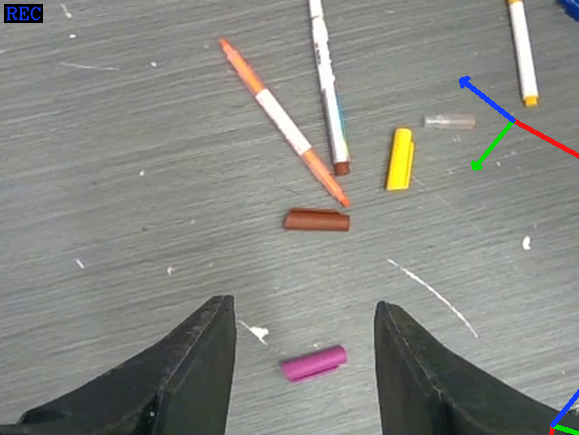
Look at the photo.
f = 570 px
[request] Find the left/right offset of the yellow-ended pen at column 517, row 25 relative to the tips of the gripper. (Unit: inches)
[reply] Right by 5.6 inches.
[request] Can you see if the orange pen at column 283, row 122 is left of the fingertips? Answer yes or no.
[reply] Yes.
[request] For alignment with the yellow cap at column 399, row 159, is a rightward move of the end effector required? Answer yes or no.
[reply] Yes.
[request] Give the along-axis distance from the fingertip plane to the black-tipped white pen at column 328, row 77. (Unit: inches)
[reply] 9.4 inches.
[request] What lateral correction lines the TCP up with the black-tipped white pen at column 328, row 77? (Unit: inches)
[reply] Right by 0.5 inches.
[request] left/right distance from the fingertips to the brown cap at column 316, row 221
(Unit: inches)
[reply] Right by 0.2 inches.
